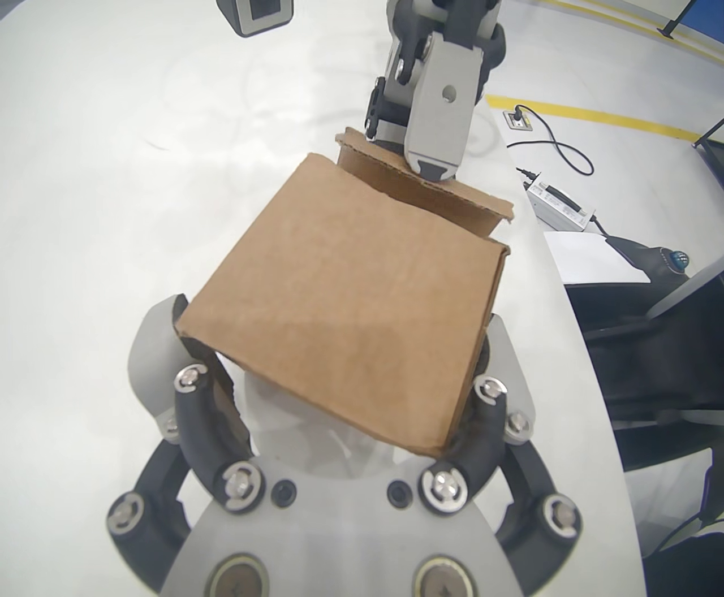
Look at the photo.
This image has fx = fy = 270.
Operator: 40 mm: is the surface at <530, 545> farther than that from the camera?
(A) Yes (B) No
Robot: (A) Yes
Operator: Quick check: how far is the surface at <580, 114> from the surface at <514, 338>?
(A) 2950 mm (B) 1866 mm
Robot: (B) 1866 mm
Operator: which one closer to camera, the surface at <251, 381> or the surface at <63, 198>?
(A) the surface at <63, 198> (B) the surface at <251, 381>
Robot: (B) the surface at <251, 381>
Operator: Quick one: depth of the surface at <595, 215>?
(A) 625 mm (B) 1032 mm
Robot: (B) 1032 mm
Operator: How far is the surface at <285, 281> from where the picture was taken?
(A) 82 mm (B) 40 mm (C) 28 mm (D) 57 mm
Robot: (A) 82 mm
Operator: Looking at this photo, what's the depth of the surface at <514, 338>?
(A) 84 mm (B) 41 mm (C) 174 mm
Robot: (C) 174 mm
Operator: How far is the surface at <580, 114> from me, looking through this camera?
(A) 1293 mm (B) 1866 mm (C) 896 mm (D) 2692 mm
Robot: (A) 1293 mm
